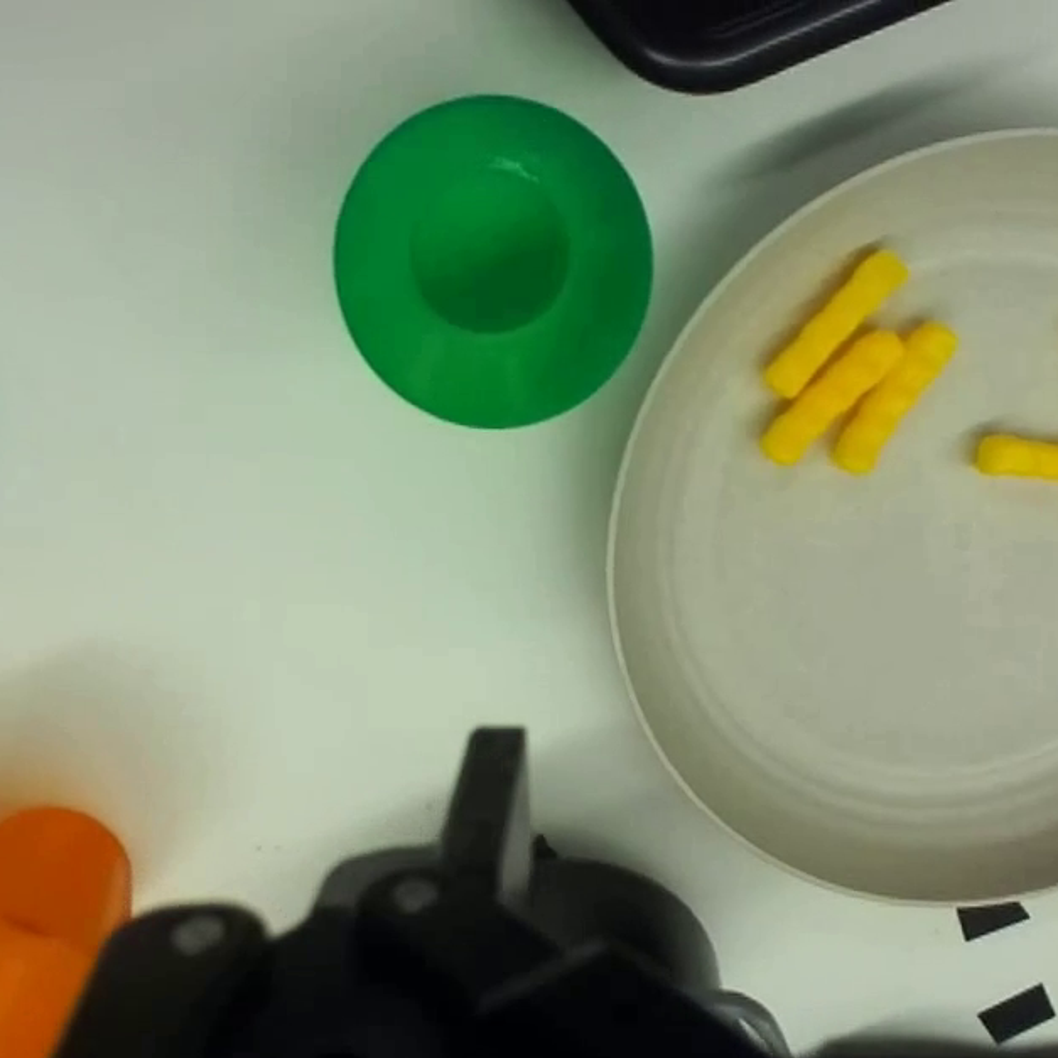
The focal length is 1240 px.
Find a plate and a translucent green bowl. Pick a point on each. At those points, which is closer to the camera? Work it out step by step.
Plate: pixel (944, 652), depth: about 43.0 cm
Translucent green bowl: pixel (495, 255), depth: about 31.8 cm
Compare the depths: 31.8 < 43.0
Closer to the camera: translucent green bowl
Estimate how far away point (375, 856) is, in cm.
43.1
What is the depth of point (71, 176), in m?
0.35
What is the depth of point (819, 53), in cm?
34.1
